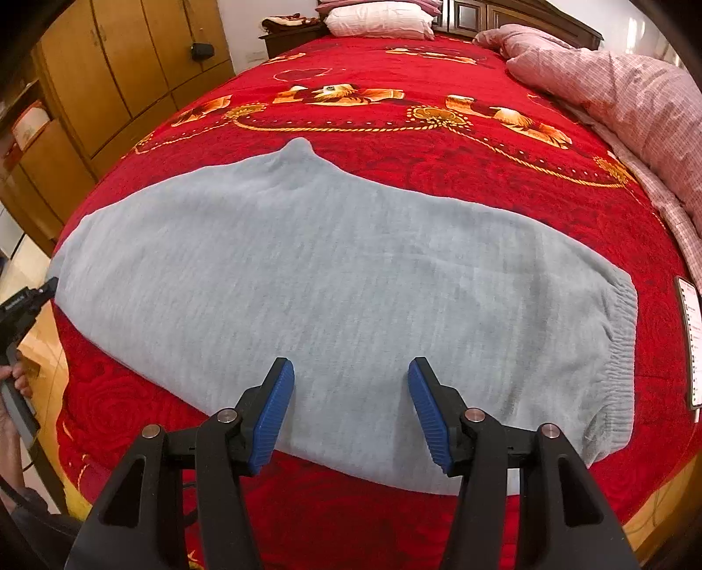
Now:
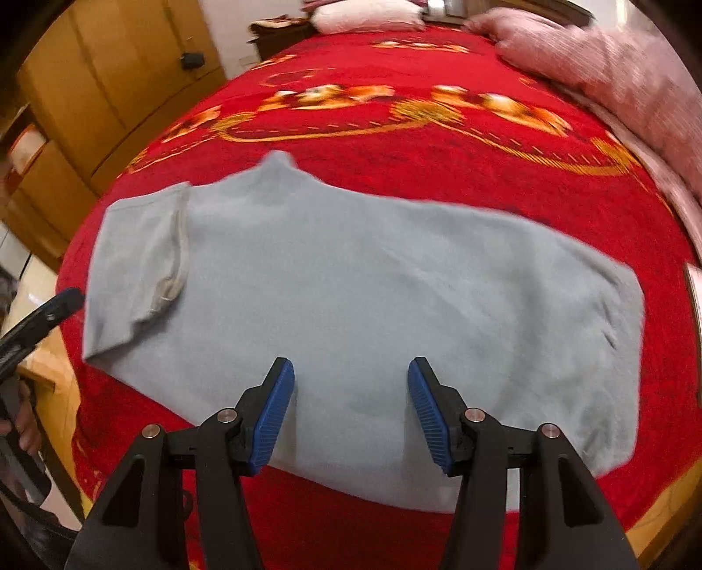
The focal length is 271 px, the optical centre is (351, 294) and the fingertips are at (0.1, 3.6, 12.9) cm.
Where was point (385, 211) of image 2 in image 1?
[404, 200]
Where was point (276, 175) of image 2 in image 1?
[295, 160]
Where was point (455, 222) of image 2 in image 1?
[471, 216]
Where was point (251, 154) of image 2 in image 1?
[267, 142]
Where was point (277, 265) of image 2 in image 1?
[294, 245]
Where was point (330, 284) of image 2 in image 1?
[346, 267]
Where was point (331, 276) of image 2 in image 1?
[349, 259]
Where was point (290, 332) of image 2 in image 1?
[303, 311]
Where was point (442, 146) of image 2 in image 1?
[454, 150]
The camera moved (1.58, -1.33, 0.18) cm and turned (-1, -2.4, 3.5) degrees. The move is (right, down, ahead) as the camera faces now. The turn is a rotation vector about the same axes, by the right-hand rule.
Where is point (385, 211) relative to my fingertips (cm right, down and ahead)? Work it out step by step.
Match in image 1: (404, 200)
Lens distortion: too large to triangulate
Estimated depth ≈ 15.9 cm
Right of the camera ≈ 2.0 cm
Down from the camera ≈ -5.1 cm
Offset = (right, down, depth) - fingertips = (2.0, -5.1, 15.9) - (0.1, 3.6, 12.9) = (1.9, -8.7, 3.0) cm
Is that point where the fingertips would close? no
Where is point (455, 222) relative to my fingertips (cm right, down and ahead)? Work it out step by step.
Match in image 1: (471, 216)
Lens distortion: too large to triangulate
Estimated depth ≈ 14.4 cm
Right of the camera ≈ 6.0 cm
Down from the camera ≈ -4.2 cm
Offset = (right, down, depth) - fingertips = (6.0, -4.2, 14.4) - (0.1, 3.6, 12.9) = (5.9, -7.8, 1.5) cm
Is that point where the fingertips would close? no
